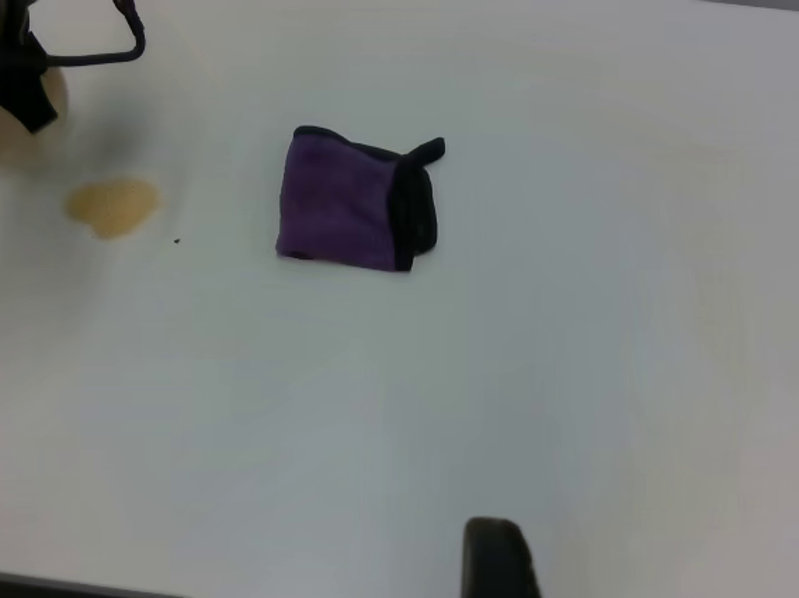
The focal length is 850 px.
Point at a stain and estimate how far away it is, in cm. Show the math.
Location: (114, 207)
Opposite edges: (70, 215), (160, 202)
Apparent size = √((160 − 70)² + (215 − 202)²) = 91 px
True size ≈ 6.3 cm
Depth = focal length × true size / apparent size = 850 × 6.3 / 91 = 58.8 cm
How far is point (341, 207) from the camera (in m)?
0.603
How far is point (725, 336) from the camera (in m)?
0.566
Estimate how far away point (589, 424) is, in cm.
52.9
